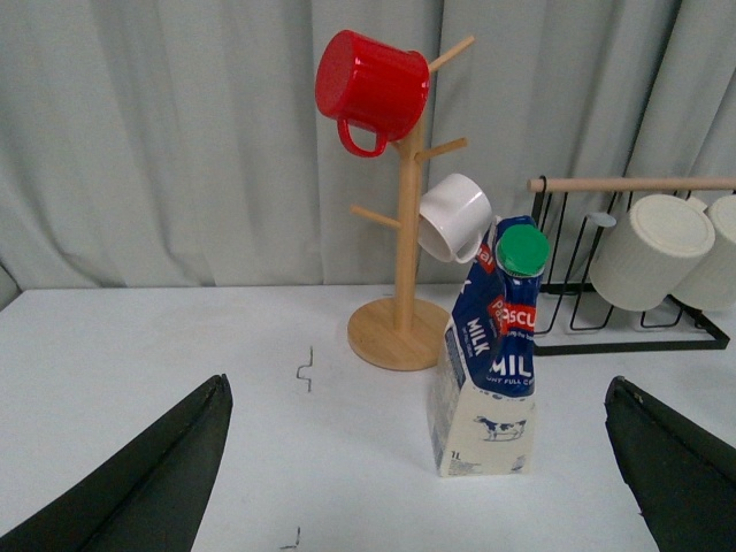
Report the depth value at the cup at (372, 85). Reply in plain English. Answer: Roughly 33.3 cm.
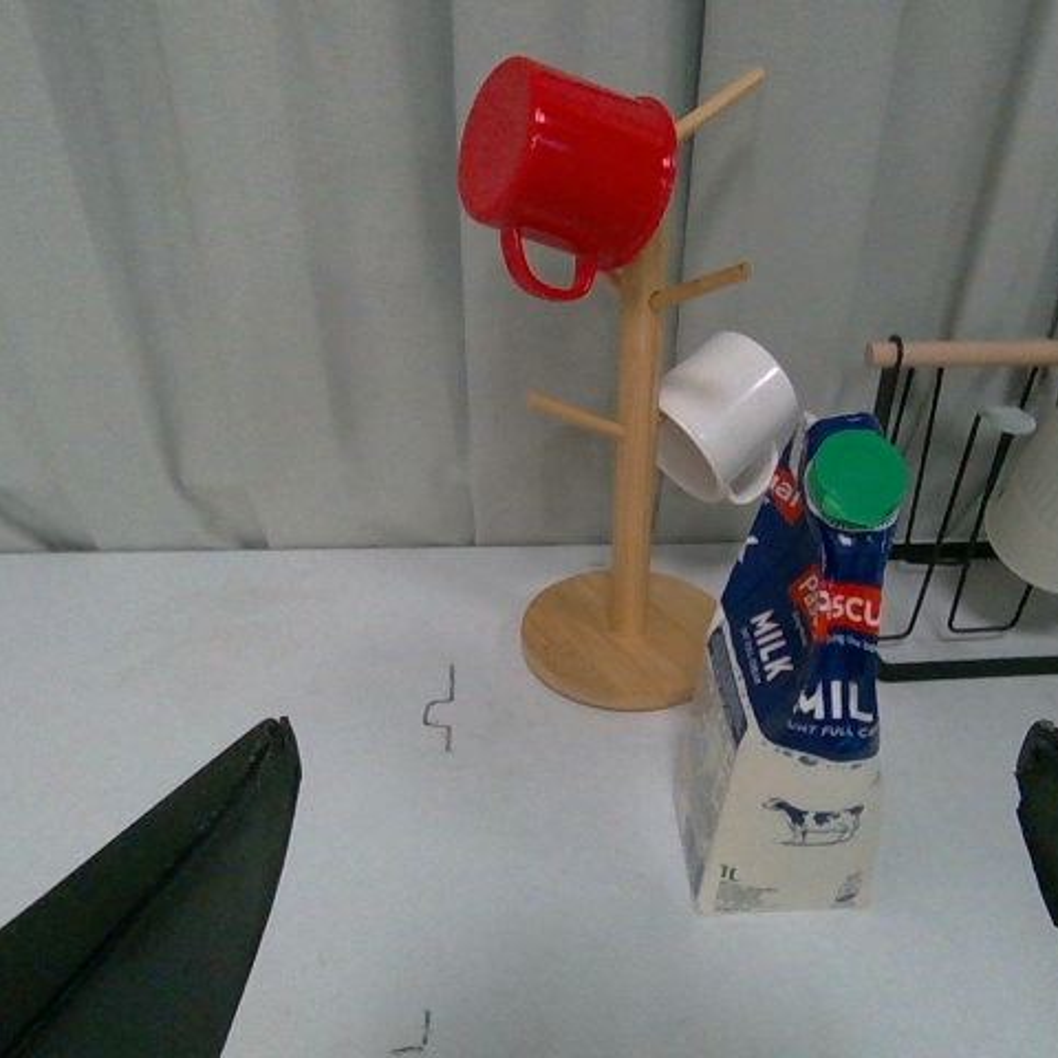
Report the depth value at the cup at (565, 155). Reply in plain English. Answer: Roughly 33.1 cm.
